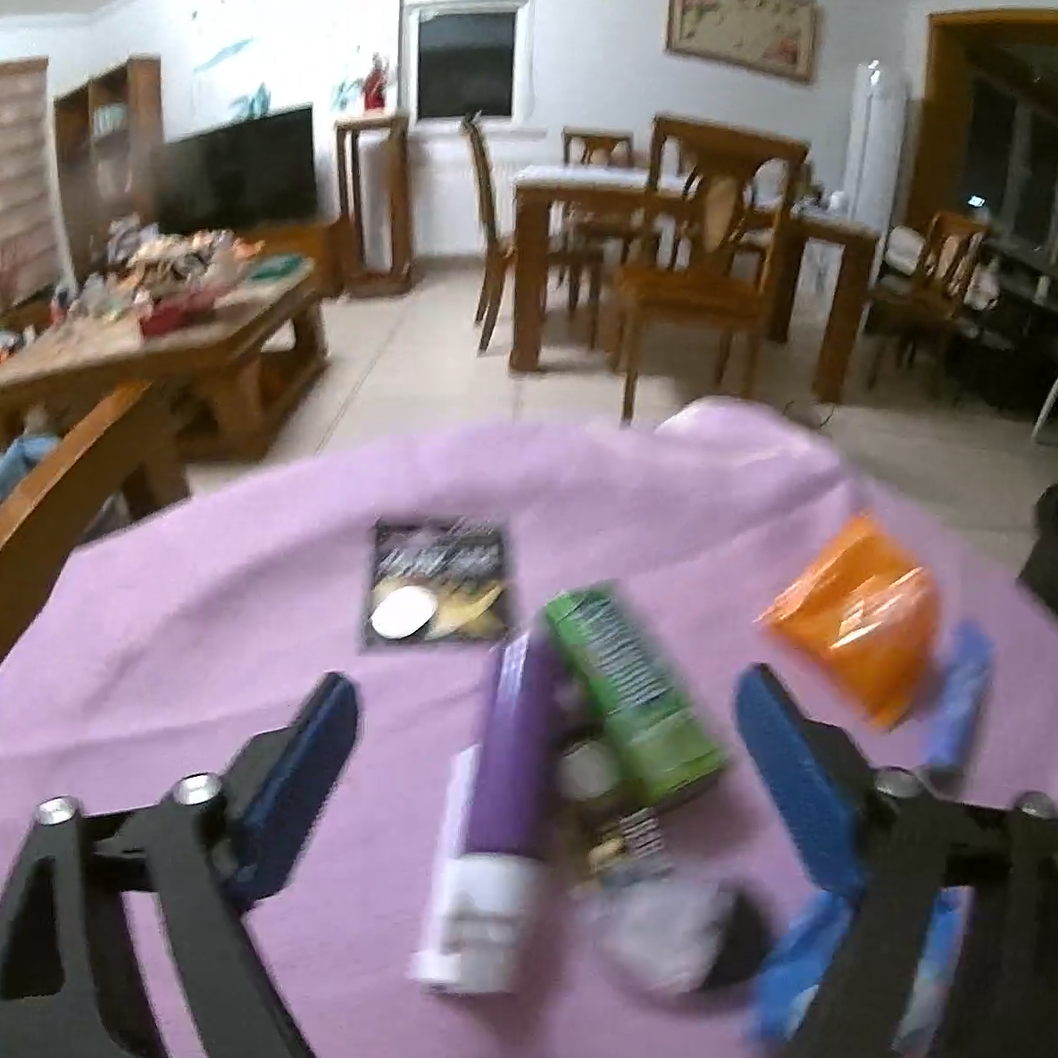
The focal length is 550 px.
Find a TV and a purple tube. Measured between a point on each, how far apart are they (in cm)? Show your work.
TV: pixel (250, 174), depth ≈ 240.4 cm
Purple tube: pixel (518, 726), depth ≈ 14.9 cm
Difference in the image plane ≈ 279.7 cm
Depth difference = 240.4 − 14.9 = 225.5 cm
Straight-line distance = √(difference in the image plane² + depth difference²) = √(279.7² + 225.5²) = 359.3 cm
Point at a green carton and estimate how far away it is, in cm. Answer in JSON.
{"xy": [667, 754], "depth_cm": 14.1}
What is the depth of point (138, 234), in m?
2.459
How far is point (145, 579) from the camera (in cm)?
20.1
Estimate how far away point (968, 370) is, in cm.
241.7
